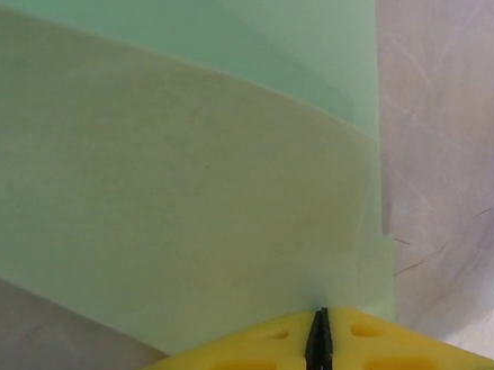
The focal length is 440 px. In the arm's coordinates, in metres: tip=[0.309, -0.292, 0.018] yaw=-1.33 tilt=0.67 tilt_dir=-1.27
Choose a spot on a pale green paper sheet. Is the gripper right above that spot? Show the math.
Pale green paper sheet: at (163, 195)
Where the gripper would land: (313, 326)
Error right in the image ≈ -0.026 m
Error up in the image ≈ 0.040 m
Image right, in the arm's axes = (cos(yaw), sin(yaw)) = (cos(-1.33), sin(-1.33)) = (0.238, -0.971)
Image up, in the arm's axes = (-sin(yaw), cos(yaw)) = (0.971, 0.238)
Move = error right × image right + error up × image up = -0.026 × (0.238, -0.971) + 0.040 × (0.971, 0.238) = (0.033, 0.035) m
New position = tip + move = (0.309, -0.292) + (0.033, 0.035) = (0.342, -0.257) m
Distance to move = √(0.033² + 0.035²) = 0.048 m
Lined up (within 0.02 m)? 0.048 ≥ 0.02, so no
